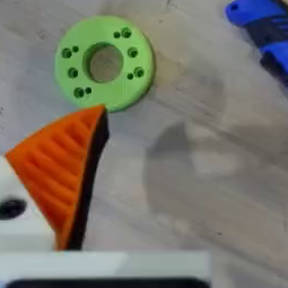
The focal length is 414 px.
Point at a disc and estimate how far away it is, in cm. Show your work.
Position in the image: (103, 64)
Edges: (55, 63), (153, 63)
Apparent size = 153 − 55 = 98 px
Actual size ≈ 8.8 cm
Depth = focal length × actual size / apparent size = 414 × 8.8 / 98 = 37.2 cm
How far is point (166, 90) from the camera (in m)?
0.383
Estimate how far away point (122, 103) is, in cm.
36.8
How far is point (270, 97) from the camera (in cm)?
37.8
